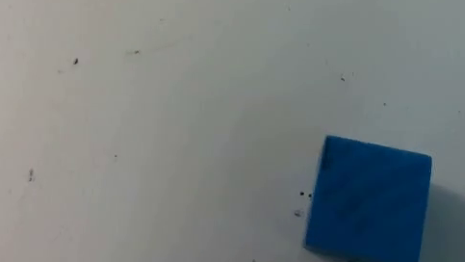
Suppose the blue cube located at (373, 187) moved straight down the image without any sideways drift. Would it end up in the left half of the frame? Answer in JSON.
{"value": "no"}
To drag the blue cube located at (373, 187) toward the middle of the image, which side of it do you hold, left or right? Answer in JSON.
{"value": "left"}
